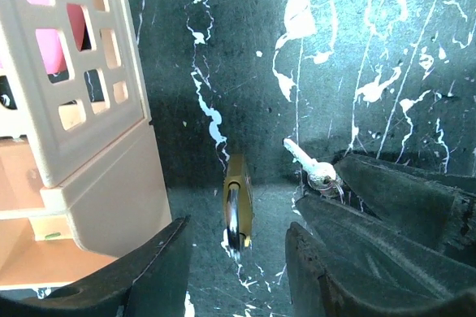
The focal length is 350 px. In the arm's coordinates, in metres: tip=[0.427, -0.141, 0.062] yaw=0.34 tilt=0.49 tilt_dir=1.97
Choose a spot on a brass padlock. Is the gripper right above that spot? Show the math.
Brass padlock: pixel (237, 206)
Spot straight below the gripper: (236, 218)
Offset right in the picture ≈ 0.001 m
Offset up in the picture ≈ 0.005 m
Picture right, in the arm's axes = (cos(yaw), sin(yaw)) = (cos(0.34), sin(0.34)) = (0.943, 0.333)
Picture up, in the arm's axes = (-sin(yaw), cos(yaw)) = (-0.333, 0.943)
Move = offset right × picture right + offset up × picture up = 0.001 × (0.943, 0.333) + 0.005 × (-0.333, 0.943) = (-0.001, 0.005) m
Target = tip + move = (0.427, -0.141) + (-0.001, 0.005) = (0.426, -0.136) m
Length of the move = √((-0.001)² + 0.005²) = 0.005 m
Lined up (within 0.02 m)? 0.005 < 0.02, so yes
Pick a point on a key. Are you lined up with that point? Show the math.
Key: pixel (323, 179)
Spot straight below the gripper: (236, 218)
Offset right in the picture ≈ 0.044 m
Offset up in the picture ≈ 0.005 m
Picture right, in the arm's axes = (cos(yaw), sin(yaw)) = (cos(0.34), sin(0.34)) = (0.943, 0.333)
Picture up, in the arm's axes = (-sin(yaw), cos(yaw)) = (-0.333, 0.943)
Move = offset right × picture right + offset up × picture up = 0.044 × (0.943, 0.333) + 0.005 × (-0.333, 0.943) = (0.040, 0.019) m
Target = tip + move = (0.427, -0.141) + (0.040, 0.019) = (0.467, -0.122) m
Length of the move = √(0.040² + 0.019²) = 0.044 m
Lined up (within 0.02 m)? 0.044 ≥ 0.02, so no
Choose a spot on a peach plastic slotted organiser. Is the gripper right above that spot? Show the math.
Peach plastic slotted organiser: pixel (27, 210)
Spot straight below the gripper: (236, 218)
Offset right in the picture ≈ -0.055 m
Offset up in the picture ≈ 0.029 m
Picture right, in the arm's axes = (cos(yaw), sin(yaw)) = (cos(0.34), sin(0.34)) = (0.943, 0.333)
Picture up, in the arm's axes = (-sin(yaw), cos(yaw)) = (-0.333, 0.943)
Move = offset right × picture right + offset up × picture up = -0.055 × (0.943, 0.333) + 0.029 × (-0.333, 0.943) = (-0.062, 0.009) m
Target = tip + move = (0.427, -0.141) + (-0.062, 0.009) = (0.365, -0.132) m
Length of the move = √((-0.062)² + 0.009²) = 0.063 m
Lined up (within 0.02 m)? 0.063 ≥ 0.02, so no
